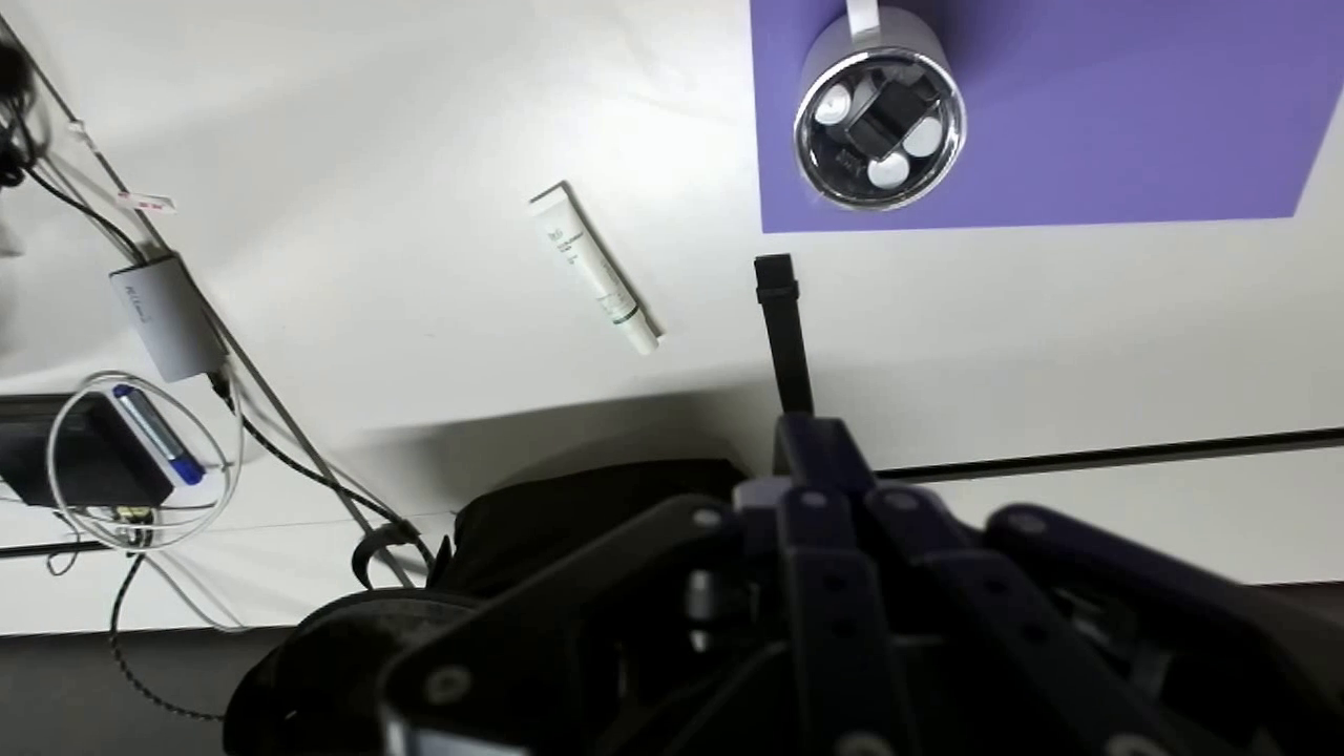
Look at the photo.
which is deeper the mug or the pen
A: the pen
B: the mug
A
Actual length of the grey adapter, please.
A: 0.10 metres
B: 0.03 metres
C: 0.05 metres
A
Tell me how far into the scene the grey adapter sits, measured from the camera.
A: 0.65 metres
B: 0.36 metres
A
